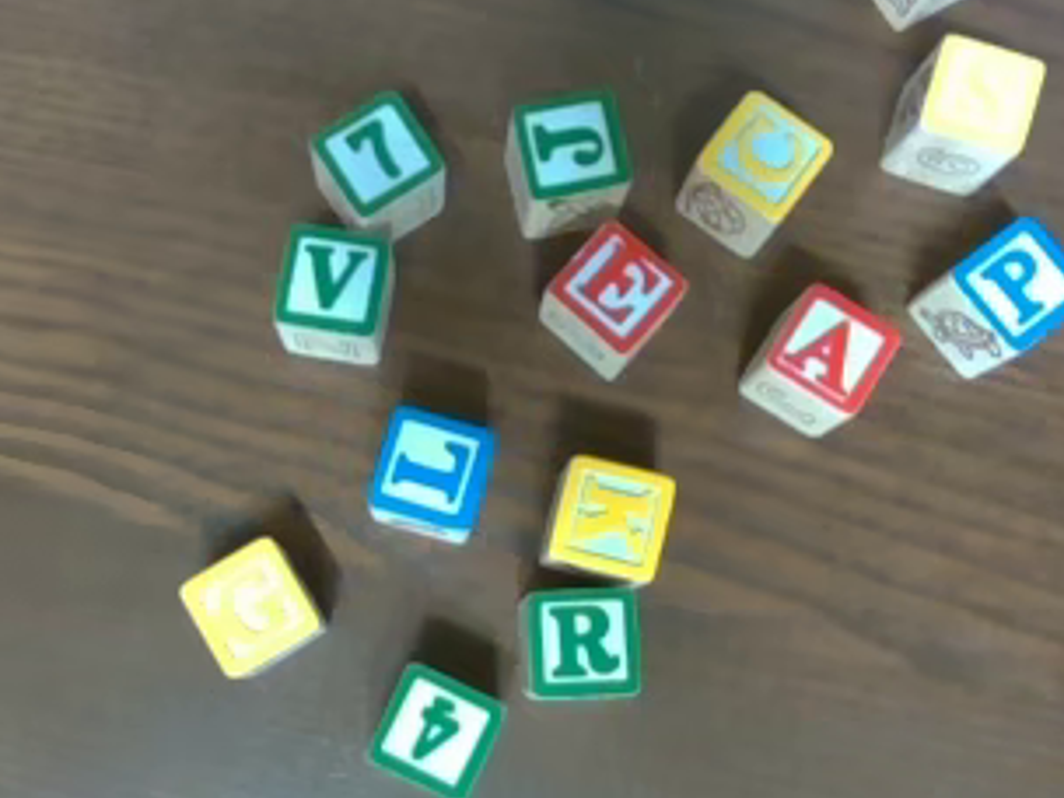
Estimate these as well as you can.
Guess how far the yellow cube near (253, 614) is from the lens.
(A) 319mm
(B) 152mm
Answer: (A)
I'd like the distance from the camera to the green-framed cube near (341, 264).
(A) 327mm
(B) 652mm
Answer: (A)
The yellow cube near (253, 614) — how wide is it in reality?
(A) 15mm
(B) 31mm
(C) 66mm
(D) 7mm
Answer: (B)
